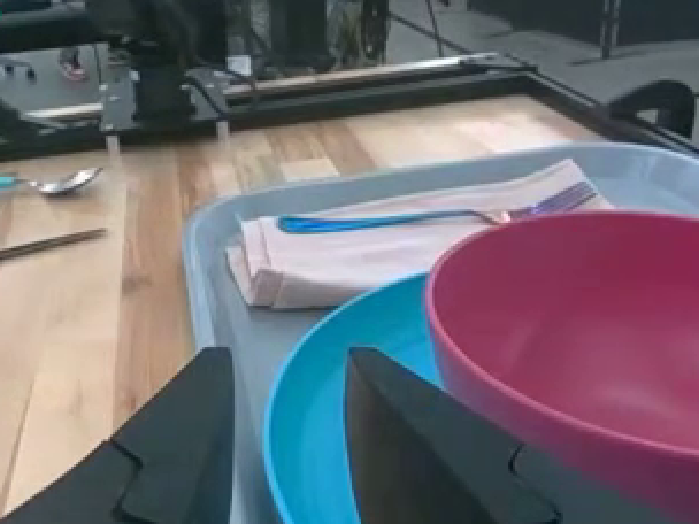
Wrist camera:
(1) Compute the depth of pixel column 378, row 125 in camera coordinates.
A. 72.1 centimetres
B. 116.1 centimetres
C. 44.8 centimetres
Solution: A
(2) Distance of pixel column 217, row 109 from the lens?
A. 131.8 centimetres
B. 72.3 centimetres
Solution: B
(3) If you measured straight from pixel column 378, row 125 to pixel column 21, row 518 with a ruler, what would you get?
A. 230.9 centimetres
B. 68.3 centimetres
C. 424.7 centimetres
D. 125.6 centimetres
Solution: B
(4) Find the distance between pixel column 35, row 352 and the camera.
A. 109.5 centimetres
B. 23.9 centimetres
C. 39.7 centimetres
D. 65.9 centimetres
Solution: C
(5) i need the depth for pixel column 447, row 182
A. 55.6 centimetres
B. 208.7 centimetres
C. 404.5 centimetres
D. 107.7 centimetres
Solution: A
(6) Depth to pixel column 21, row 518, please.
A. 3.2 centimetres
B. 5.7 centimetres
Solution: B
